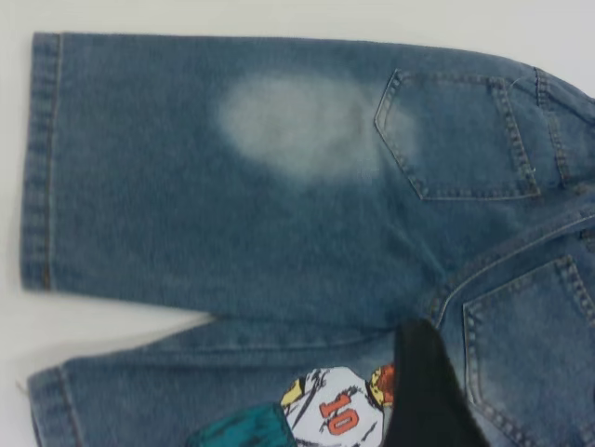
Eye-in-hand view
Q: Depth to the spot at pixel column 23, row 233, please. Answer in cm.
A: 19.0 centimeters
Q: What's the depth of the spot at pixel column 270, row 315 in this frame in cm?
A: 20.4 centimeters
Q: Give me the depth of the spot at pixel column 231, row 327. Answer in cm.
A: 20.0 centimeters
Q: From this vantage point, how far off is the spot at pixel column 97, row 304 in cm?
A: 19.1 centimeters
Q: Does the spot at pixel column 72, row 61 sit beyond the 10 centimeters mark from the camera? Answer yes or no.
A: yes
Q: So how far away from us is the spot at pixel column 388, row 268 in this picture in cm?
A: 22.0 centimeters
